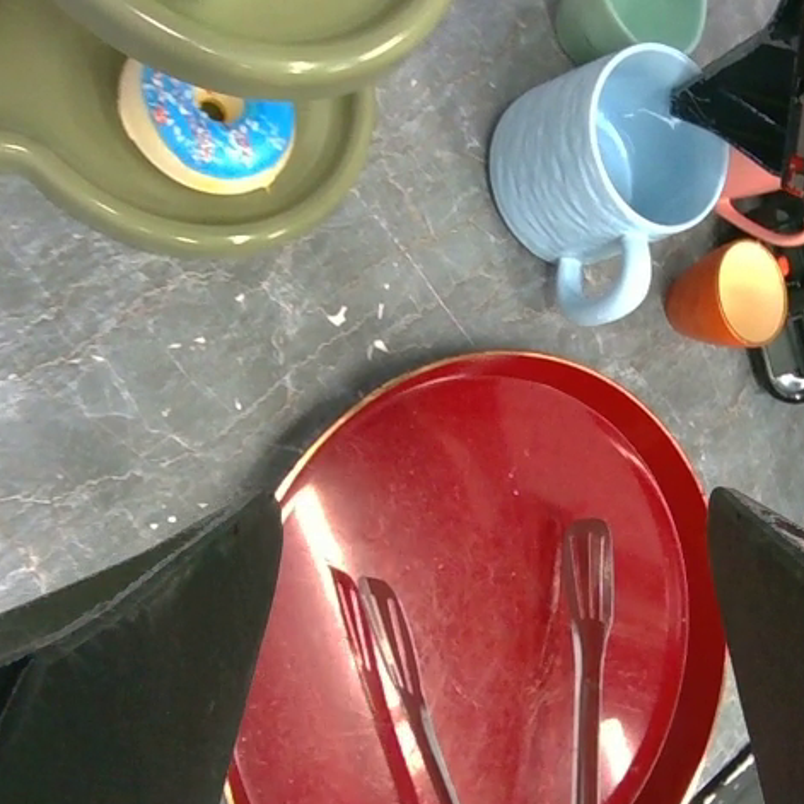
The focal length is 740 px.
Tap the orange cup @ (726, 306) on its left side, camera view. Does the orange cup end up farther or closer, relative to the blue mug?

farther

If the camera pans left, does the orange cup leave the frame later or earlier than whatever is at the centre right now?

earlier

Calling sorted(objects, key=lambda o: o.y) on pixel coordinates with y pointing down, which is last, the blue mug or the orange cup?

the orange cup

